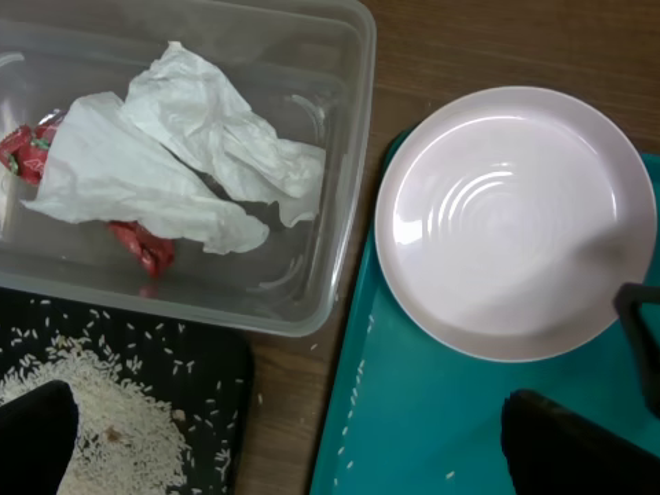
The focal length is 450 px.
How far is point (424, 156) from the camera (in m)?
0.32
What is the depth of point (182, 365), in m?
0.33
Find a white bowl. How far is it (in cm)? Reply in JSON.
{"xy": [517, 211], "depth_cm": 32.2}
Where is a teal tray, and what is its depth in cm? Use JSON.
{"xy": [410, 440], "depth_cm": 32.1}
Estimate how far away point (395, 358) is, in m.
0.33
